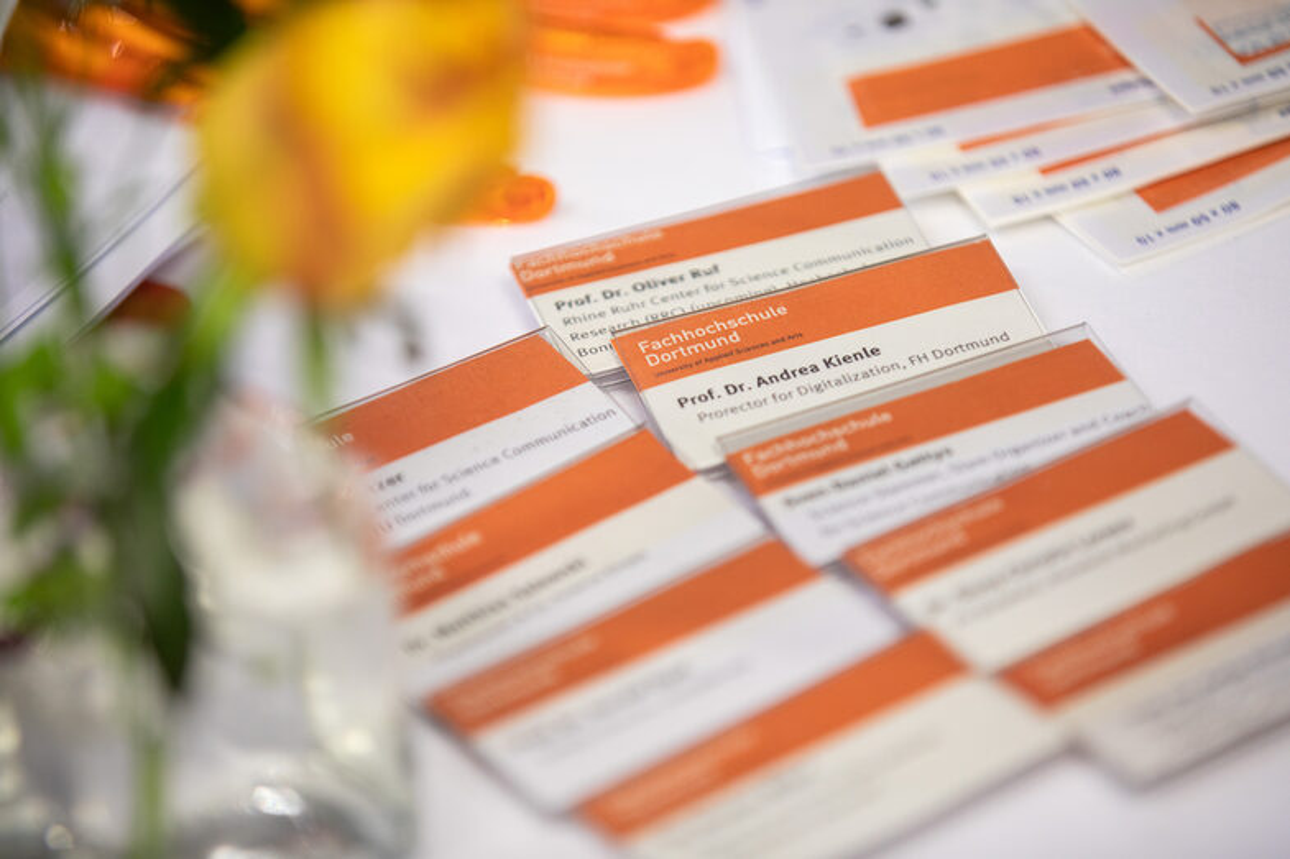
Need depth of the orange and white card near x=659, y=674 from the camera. Estimated at 0.367 meters.
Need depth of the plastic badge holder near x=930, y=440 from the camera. Estimated at 0.405 meters.
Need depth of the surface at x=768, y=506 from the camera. Estimated at 0.394 meters.
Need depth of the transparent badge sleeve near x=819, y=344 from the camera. Estimated at 0.430 meters.
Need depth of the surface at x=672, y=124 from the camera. Estimated at 0.517 meters.
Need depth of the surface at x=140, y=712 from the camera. Estimated at 0.322 meters.
